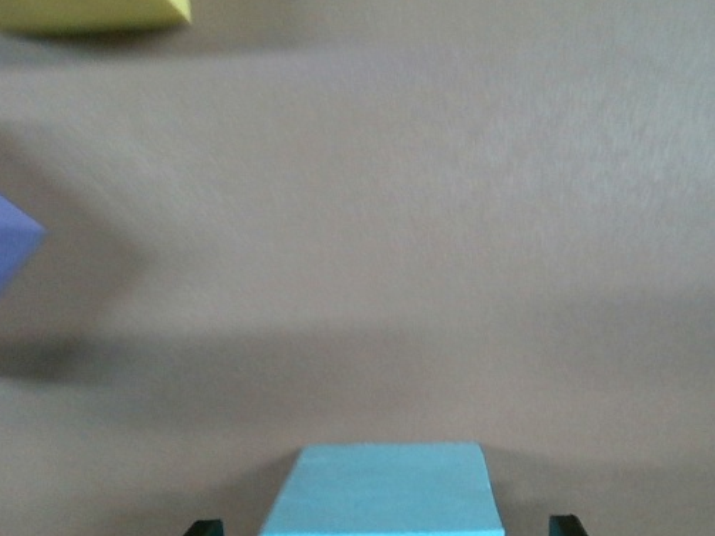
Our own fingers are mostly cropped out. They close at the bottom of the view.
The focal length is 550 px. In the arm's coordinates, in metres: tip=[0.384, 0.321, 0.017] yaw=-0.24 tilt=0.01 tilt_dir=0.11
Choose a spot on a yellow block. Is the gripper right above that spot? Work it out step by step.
Yellow block: at (41, 7)
Where the gripper would land: (389, 524)
Gap right in the image ~ -0.094 m
Gap up in the image ~ 0.150 m
Image right, in the arm's axes = (cos(yaw), sin(yaw)) = (cos(-0.24), sin(-0.24)) = (0.971, -0.238)
Image up, in the arm's axes = (-sin(yaw), cos(yaw)) = (0.238, 0.971)
Move = gap right * image right + gap up * image up = -0.094 * (0.971, -0.238) + 0.150 * (0.238, 0.971) = (-0.056, 0.168) m
Goal = tip + move = (0.384, 0.321) + (-0.056, 0.168) = (0.328, 0.489) m
Distance to move = sqrt((-0.056)**2 + 0.168**2) = 0.177 m
Lined up (within 0.02 m)? 0.177 >= 0.02, so no
